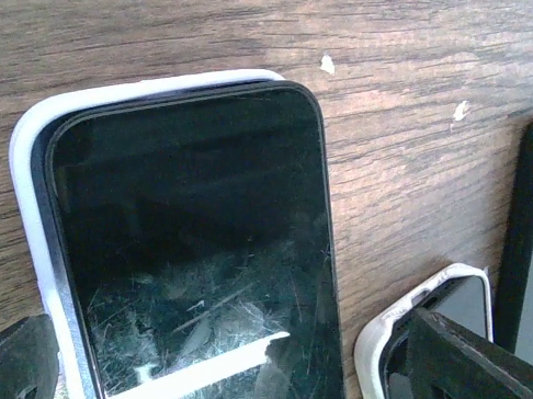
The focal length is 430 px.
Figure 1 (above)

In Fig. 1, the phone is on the left.
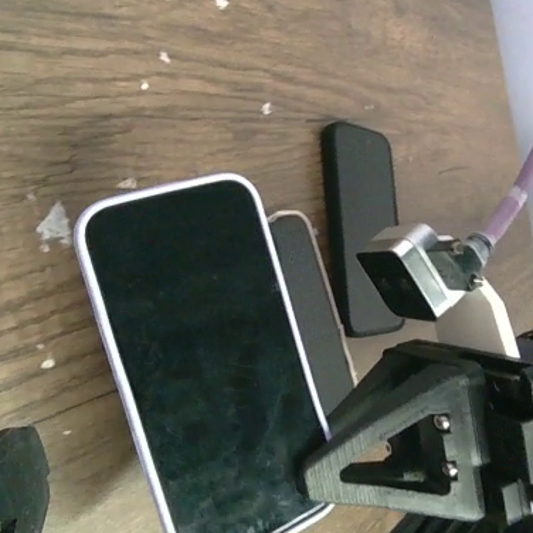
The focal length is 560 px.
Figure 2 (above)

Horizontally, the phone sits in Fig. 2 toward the left.
